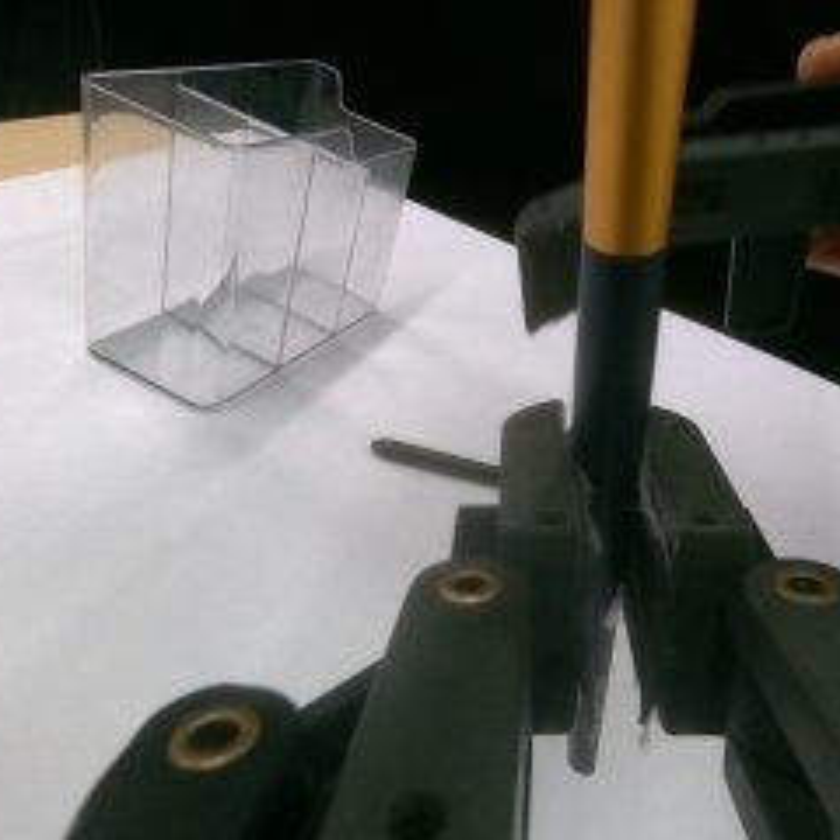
Measured across, the organizer comes to 12.4 centimeters.
